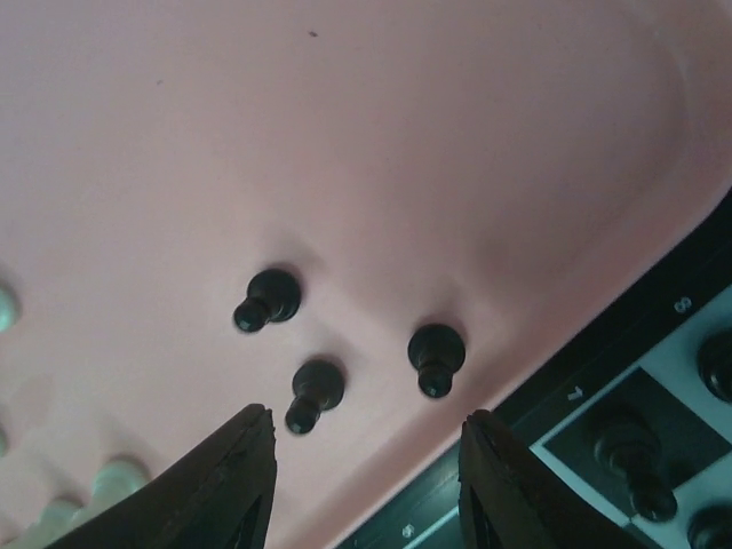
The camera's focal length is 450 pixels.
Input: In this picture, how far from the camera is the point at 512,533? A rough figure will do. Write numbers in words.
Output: six centimetres
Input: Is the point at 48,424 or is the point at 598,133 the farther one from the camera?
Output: the point at 48,424
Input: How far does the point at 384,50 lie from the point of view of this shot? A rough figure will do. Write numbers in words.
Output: eleven centimetres
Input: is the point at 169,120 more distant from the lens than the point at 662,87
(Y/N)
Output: Y
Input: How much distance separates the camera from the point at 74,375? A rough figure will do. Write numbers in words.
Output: fifteen centimetres
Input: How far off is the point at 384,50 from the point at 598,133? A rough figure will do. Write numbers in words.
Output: five centimetres
